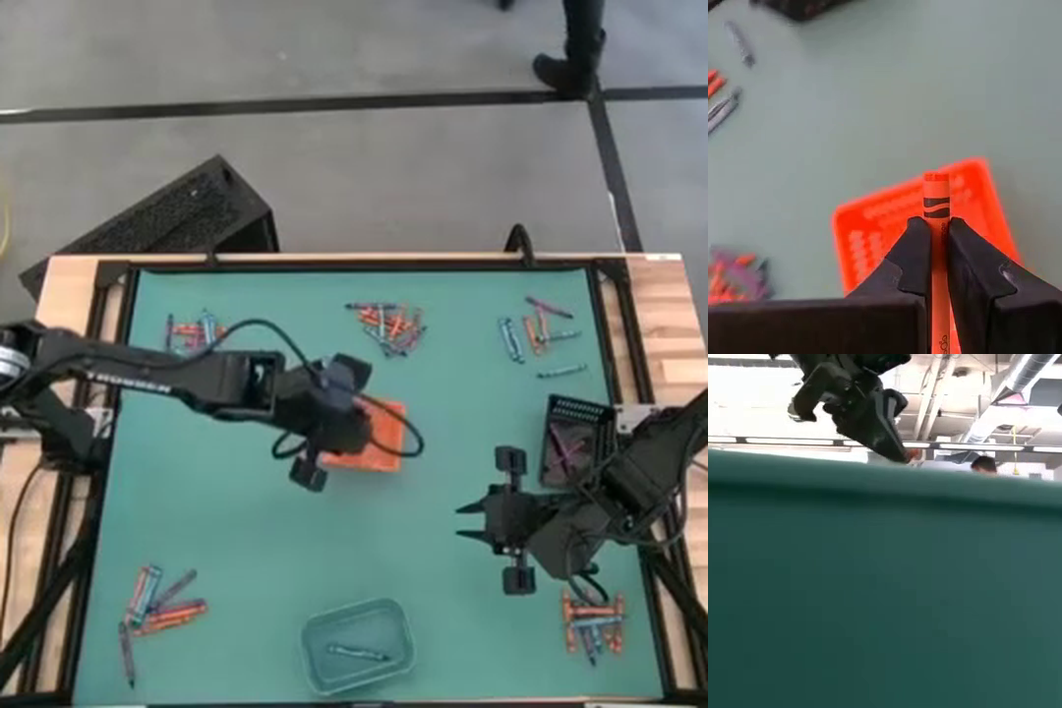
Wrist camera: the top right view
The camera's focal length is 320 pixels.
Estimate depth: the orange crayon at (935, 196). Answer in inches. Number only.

4

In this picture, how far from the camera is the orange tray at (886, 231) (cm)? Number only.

26

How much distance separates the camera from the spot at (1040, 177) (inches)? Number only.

9

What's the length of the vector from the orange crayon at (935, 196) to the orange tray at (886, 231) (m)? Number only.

0.17

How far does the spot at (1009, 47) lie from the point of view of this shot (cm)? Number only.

27

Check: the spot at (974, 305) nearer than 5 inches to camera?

Yes

